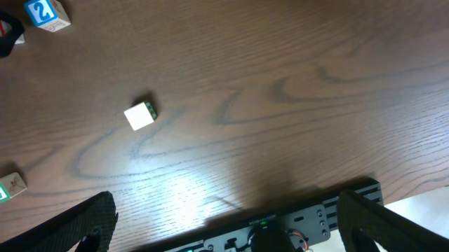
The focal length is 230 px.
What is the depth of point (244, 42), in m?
0.330
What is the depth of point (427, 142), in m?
0.384
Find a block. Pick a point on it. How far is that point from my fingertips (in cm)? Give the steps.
Where the fingertips would meet: pixel (221, 208), depth ≈ 9.5 cm
Block: pixel (141, 115), depth ≈ 30.8 cm
Forward = object depth - fingertip depth = 30.8 - 9.5 = 21.3 cm
Right of the fingertips ≈ -10.9 cm
Down from the fingertips ≈ -4.7 cm
Total distance = √(forward² + right² + down²) = √(21.3² + (-10.9)² + (-4.7)²) = 24.4 cm
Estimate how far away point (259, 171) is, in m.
0.368
